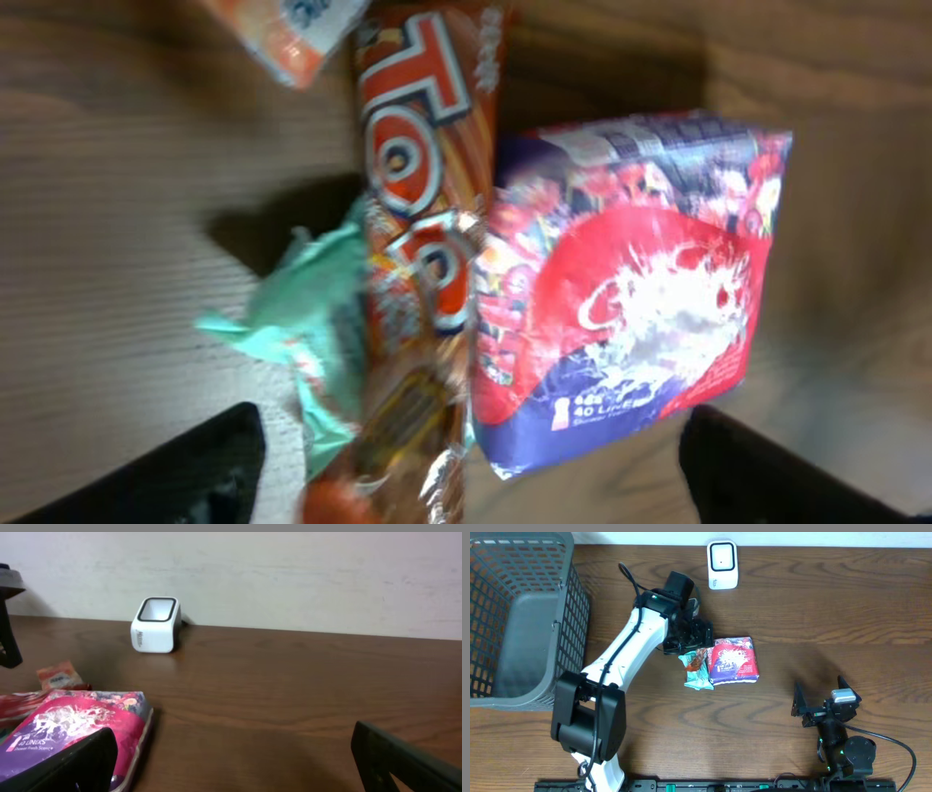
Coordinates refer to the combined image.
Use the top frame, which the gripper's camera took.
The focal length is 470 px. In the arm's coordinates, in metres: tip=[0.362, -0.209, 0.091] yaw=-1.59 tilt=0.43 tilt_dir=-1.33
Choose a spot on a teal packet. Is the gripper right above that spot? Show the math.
Teal packet: at (299, 327)
Spot straight below the gripper: (402, 333)
Gap right in the image ≈ -0.026 m
Gap up in the image ≈ -0.001 m
Image right, in the arm's axes = (cos(yaw), sin(yaw)) = (cos(-1.59), sin(-1.59)) = (-0.019, -1.000)
Image up, in the arm's axes = (-sin(yaw), cos(yaw)) = (1.000, -0.019)
Move = gap right × image right + gap up × image up = -0.026 × (-0.019, -1.000) + (-0.001) × (1.000, -0.019) = (-0.001, 0.026) m
Goal = tip + move = (0.362, -0.209) + (-0.001, 0.026) = (0.361, -0.183) m
Distance to move = √((-0.001)² + 0.026²) = 0.026 m
Lined up (within 0.02 m)? 0.026 ≥ 0.02, so no
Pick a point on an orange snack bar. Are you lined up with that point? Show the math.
Orange snack bar: at (425, 218)
Spot straight below the gripper: (402, 333)
Gap right in the image ≈ 0.008 m
Gap up in the image ≈ 0.031 m
Image right, in the arm's axes = (cos(yaw), sin(yaw)) = (cos(-1.59), sin(-1.59)) = (-0.019, -1.000)
Image up, in the arm's axes = (-sin(yaw), cos(yaw)) = (1.000, -0.019)
Move = gap right × image right + gap up × image up = 0.008 × (-0.019, -1.000) + 0.031 × (1.000, -0.019) = (0.031, -0.009) m
Goal = tip + move = (0.362, -0.209) + (0.031, -0.009) = (0.393, -0.218) m
Distance to move = √(0.031² + (-0.009)²) = 0.032 m
Lined up (within 0.02 m)? 0.032 ≥ 0.02, so no
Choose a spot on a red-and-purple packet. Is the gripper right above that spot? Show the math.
Red-and-purple packet: at (634, 283)
Spot straight below the gripper: (402, 333)
Gap right in the image ≈ 0.078 m
Gap up in the image ≈ 0.004 m
Image right, in the arm's axes = (cos(yaw), sin(yaw)) = (cos(-1.59), sin(-1.59)) = (-0.019, -1.000)
Image up, in the arm's axes = (-sin(yaw), cos(yaw)) = (1.000, -0.019)
Move = gap right × image right + gap up × image up = 0.078 × (-0.019, -1.000) + 0.004 × (1.000, -0.019) = (0.003, -0.078) m
Goal = tip + move = (0.362, -0.209) + (0.003, -0.078) = (0.365, -0.287) m
Distance to move = √(0.003² + (-0.078)²) = 0.078 m
Lined up (within 0.02 m)? 0.078 ≥ 0.02, so no
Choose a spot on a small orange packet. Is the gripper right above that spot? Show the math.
Small orange packet: at (284, 31)
Spot straight below the gripper: (402, 333)
Gap right in the image ≈ -0.021 m
Gap up in the image ≈ 0.079 m
Image right, in the arm's axes = (cos(yaw), sin(yaw)) = (cos(-1.59), sin(-1.59)) = (-0.019, -1.000)
Image up, in the arm's axes = (-sin(yaw), cos(yaw)) = (1.000, -0.019)
Move = gap right × image right + gap up × image up = -0.021 × (-0.019, -1.000) + 0.079 × (1.000, -0.019) = (0.079, 0.019) m
Goal = tip + move = (0.362, -0.209) + (0.079, 0.019) = (0.441, -0.190) m
Distance to move = √(0.079² + 0.019²) = 0.081 m
Lined up (within 0.02 m)? 0.081 ≥ 0.02, so no
